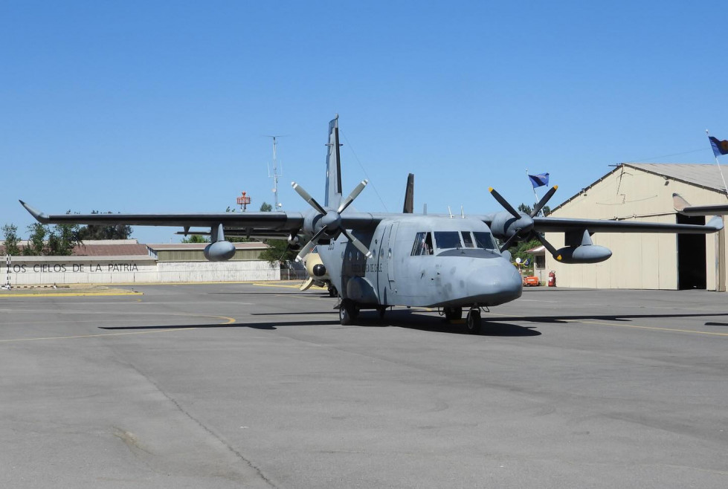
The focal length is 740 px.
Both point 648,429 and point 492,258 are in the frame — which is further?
point 492,258

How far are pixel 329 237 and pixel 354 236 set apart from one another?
2.26 metres

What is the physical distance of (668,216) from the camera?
174 feet

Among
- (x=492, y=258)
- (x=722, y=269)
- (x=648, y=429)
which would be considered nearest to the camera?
(x=648, y=429)

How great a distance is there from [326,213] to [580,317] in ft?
31.6

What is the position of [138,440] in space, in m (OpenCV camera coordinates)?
(-2.18, 1.90, 7.12)

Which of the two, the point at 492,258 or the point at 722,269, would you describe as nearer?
the point at 492,258

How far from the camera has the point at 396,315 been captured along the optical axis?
28.2 m

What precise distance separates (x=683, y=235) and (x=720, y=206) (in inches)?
1526

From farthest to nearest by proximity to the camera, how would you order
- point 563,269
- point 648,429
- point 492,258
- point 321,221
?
point 563,269 → point 321,221 → point 492,258 → point 648,429

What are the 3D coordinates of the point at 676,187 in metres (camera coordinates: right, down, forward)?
(22.22, -4.05, 52.38)

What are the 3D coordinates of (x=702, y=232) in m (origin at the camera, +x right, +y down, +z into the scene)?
(12.29, -0.45, 26.75)

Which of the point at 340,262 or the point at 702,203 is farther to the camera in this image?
the point at 702,203

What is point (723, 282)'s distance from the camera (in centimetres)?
4788

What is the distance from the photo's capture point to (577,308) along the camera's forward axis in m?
31.5

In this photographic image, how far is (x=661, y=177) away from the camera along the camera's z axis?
54031 mm

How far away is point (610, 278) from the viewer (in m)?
57.7

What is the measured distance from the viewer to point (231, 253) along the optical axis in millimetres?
22422

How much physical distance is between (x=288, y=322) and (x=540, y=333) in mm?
8626

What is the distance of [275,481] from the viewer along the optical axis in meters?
5.68

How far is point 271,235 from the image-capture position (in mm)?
35531

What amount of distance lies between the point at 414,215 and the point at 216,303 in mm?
18247

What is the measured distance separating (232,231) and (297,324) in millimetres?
11171
